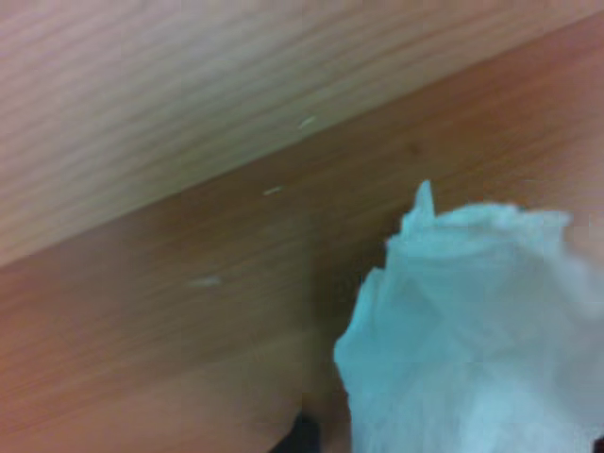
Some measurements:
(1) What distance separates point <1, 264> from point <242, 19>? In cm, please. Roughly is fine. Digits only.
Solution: 8
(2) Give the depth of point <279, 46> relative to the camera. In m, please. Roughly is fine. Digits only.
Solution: 0.11
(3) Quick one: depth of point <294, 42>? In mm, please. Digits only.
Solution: 114
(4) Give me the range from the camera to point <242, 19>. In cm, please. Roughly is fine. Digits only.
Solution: 11
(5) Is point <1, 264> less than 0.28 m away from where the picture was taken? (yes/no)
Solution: Yes.
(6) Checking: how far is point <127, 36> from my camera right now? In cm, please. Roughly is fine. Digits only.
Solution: 11
